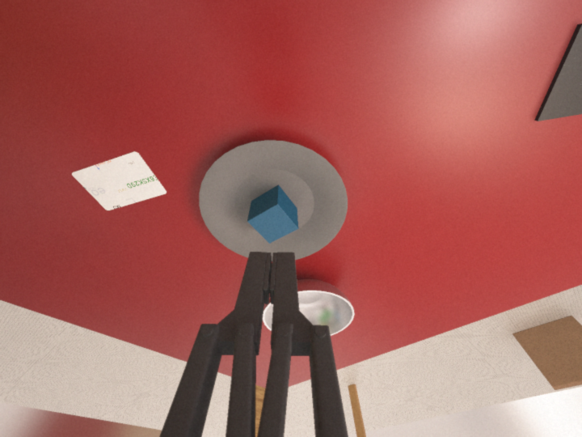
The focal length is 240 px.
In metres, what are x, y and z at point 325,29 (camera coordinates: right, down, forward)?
(0.028, -0.152, 0.189)

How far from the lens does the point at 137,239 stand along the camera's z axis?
1.062 feet

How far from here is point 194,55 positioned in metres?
0.198

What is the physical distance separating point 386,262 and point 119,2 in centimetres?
40.5

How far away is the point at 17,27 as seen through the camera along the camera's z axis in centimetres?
18.5

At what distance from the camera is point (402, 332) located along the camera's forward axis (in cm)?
49.9

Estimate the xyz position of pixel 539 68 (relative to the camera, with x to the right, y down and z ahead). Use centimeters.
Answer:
(22.0, -13.3, 20.9)

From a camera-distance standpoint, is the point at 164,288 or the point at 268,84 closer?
the point at 268,84

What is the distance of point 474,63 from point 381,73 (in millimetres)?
80

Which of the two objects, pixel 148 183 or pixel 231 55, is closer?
pixel 231 55

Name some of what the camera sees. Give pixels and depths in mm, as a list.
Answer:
- bowl (319, 306): 421 mm
- plate (259, 177): 265 mm
- card (120, 181): 268 mm
- cube (273, 214): 247 mm

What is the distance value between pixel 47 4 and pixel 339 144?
0.848ft

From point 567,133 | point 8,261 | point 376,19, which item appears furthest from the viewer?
point 8,261

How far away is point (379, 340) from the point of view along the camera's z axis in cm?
51.9

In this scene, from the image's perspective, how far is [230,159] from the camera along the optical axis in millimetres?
238

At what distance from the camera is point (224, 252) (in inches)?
13.47

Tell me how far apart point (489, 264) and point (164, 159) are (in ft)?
1.578

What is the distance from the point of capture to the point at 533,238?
0.336 meters
